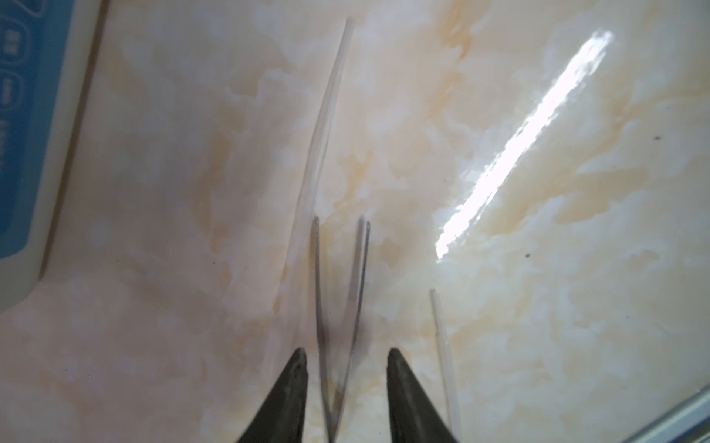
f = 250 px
From the viewpoint of this photo, the counter at pixel (538,306) is 10.1 centimetres away.
The camera sees the metal tweezers at pixel (318,287) at a depth of 11.0 centimetres.
The counter at pixel (538,306) lies at a distance from the metal tweezers at pixel (318,287) of about 9.1 centimetres.
Comparing the spot at (357,379) and the spot at (472,31), the smaller distance from the camera belongs to the spot at (472,31).
Depth comparison of the spot at (407,35) and the spot at (325,367): the farther is the spot at (325,367).
